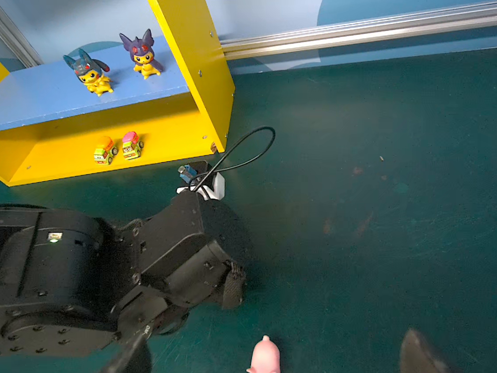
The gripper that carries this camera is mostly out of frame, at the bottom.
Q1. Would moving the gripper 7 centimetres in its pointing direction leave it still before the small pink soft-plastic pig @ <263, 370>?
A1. yes

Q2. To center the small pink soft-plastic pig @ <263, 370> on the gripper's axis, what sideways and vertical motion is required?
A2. 0.4 centimetres to the left; 21.8 centimetres down

